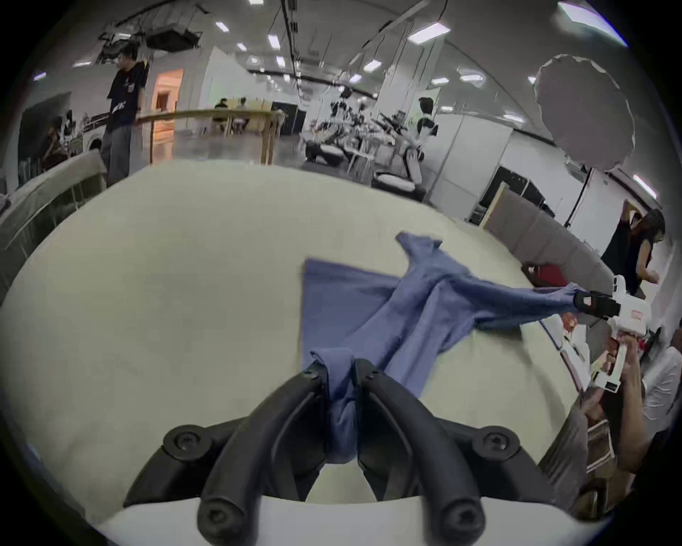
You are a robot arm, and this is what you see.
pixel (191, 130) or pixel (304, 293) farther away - pixel (191, 130)
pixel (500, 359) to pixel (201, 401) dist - 0.454 metres
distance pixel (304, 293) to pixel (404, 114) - 6.175 metres
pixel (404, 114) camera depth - 4.232 metres
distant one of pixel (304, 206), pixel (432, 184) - pixel (432, 184)
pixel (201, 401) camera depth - 0.135 metres
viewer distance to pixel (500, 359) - 0.278 metres
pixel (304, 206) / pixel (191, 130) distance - 7.000 metres
